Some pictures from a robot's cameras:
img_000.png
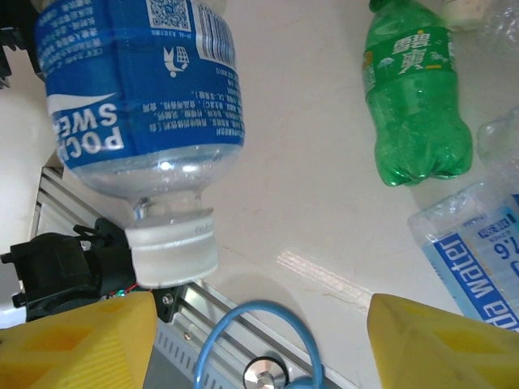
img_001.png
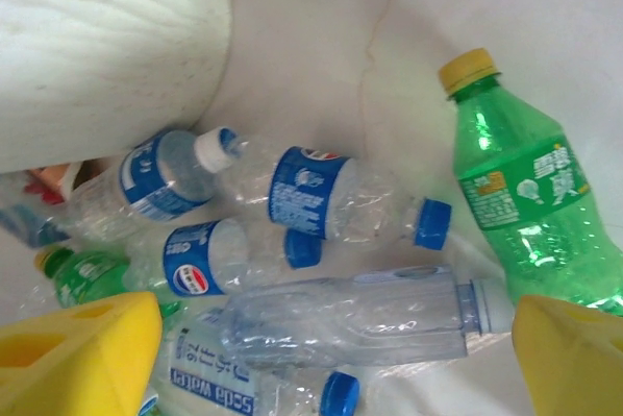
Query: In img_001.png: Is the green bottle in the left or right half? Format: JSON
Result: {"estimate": "right"}
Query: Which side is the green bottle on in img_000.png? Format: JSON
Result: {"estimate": "right"}
